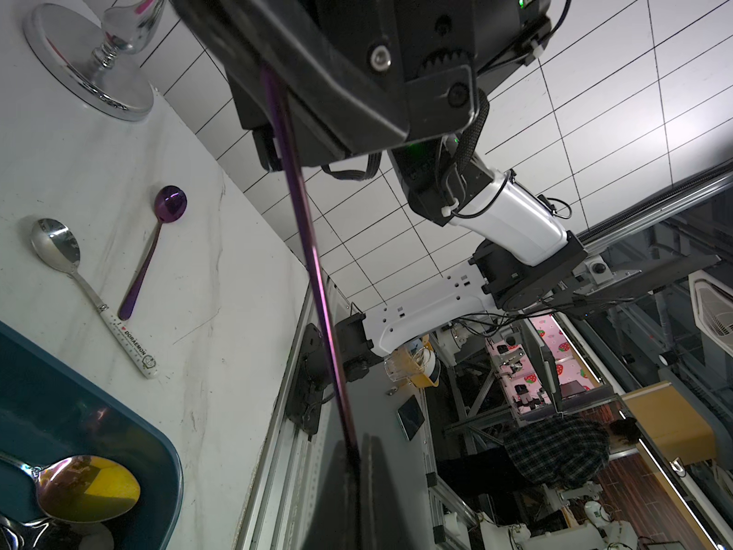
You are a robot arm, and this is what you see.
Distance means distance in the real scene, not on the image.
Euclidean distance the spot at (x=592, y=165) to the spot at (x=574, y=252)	0.398 m
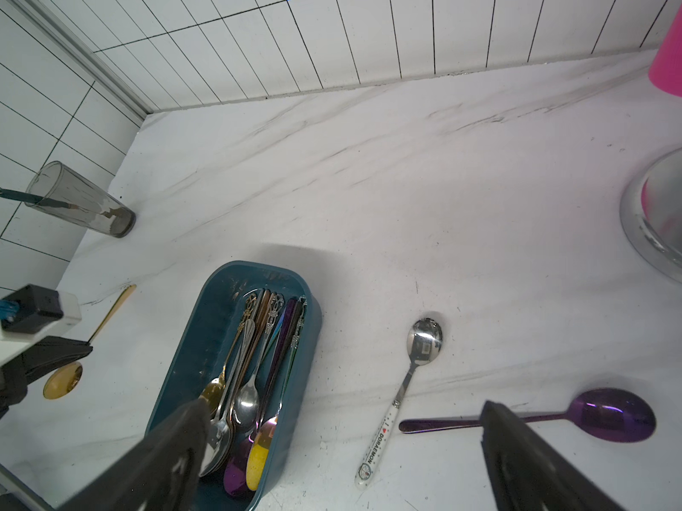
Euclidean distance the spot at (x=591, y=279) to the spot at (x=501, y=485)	0.296 m
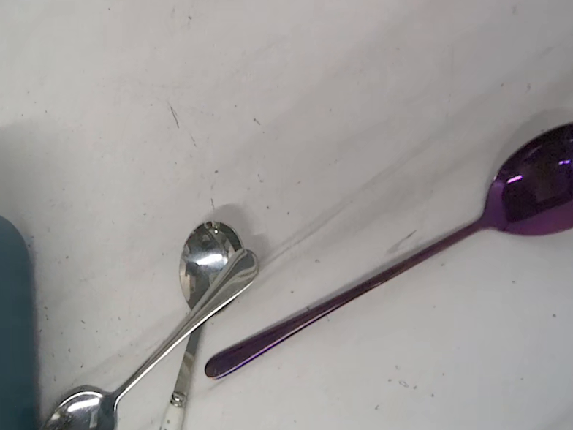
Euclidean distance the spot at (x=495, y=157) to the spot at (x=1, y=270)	0.265 m
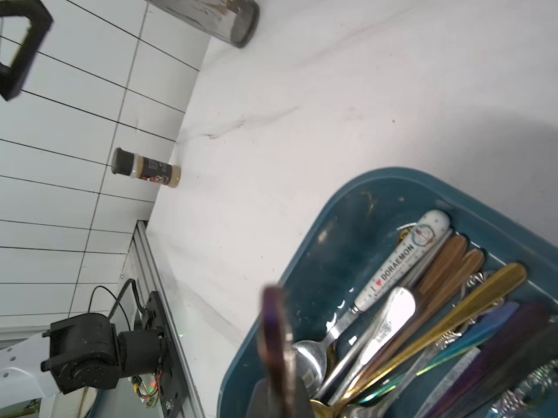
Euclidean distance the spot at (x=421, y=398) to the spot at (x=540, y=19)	0.215 m
